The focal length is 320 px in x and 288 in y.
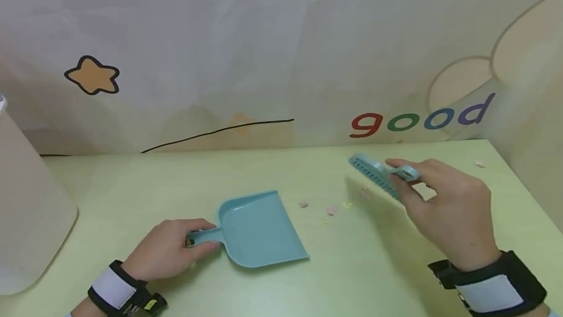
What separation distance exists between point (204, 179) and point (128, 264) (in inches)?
9.75

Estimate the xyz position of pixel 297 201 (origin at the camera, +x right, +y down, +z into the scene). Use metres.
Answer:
(0.027, 0.086, 0.602)

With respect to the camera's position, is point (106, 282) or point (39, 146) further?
point (39, 146)

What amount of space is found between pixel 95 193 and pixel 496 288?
0.63 m

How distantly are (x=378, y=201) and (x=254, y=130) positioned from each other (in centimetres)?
26.8

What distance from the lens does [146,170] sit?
0.64m

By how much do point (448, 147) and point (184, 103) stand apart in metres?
0.54

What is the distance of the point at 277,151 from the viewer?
2.246ft

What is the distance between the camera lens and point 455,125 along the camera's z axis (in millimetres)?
679

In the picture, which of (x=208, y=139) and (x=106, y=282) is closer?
(x=106, y=282)

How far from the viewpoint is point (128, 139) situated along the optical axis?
0.62 meters

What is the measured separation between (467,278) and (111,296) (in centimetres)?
40.8

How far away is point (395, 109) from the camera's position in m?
0.63

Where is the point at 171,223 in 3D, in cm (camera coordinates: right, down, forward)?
(-16.8, 11.1, 47.4)

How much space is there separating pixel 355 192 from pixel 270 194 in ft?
0.51

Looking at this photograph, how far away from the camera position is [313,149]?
2.244ft

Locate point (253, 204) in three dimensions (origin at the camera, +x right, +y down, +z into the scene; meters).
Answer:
(-0.051, 0.091, 0.572)

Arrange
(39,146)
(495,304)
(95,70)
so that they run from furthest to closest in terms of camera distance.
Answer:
(39,146)
(95,70)
(495,304)

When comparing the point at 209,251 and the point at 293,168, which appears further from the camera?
the point at 293,168

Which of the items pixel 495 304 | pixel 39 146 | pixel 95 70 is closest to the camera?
pixel 495 304

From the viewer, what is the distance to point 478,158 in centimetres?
68.3

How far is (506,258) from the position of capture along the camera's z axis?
38.4 cm

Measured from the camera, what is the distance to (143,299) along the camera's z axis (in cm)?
41.8
